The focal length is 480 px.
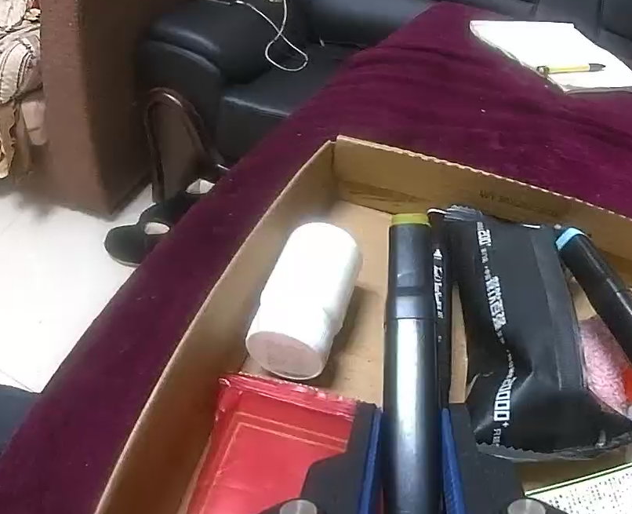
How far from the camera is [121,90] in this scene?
3.972 ft

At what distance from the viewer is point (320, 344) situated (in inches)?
6.59

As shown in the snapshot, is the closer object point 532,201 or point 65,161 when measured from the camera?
point 532,201

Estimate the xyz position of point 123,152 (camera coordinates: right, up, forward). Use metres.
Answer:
(-0.585, 0.311, 1.344)

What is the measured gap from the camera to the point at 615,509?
10.3 centimetres

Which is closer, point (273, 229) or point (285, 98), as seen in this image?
point (273, 229)

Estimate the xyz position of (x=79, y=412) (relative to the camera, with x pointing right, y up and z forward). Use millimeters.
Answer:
(-98, -59, 171)

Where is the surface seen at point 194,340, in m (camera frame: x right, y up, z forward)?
(-0.042, -0.028, 0.161)

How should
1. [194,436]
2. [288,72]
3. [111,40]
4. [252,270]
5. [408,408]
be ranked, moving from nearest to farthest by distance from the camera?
1. [408,408]
2. [194,436]
3. [252,270]
4. [111,40]
5. [288,72]

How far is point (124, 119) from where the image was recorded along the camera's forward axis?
1278 mm

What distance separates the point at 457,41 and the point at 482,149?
23.6 centimetres

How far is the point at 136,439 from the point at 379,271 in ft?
0.457

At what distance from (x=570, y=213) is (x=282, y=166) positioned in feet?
0.544

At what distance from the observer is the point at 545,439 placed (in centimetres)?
13.7

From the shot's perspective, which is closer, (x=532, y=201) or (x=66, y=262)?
(x=532, y=201)

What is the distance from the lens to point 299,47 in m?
1.347

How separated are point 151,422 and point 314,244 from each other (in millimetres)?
95

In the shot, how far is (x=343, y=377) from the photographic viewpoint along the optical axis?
186mm

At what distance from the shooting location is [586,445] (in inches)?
5.24

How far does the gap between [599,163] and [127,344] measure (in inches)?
13.93

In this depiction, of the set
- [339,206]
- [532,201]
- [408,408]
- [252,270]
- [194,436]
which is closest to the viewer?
[408,408]

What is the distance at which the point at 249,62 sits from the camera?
1.185 meters

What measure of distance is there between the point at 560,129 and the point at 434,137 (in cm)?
13.0
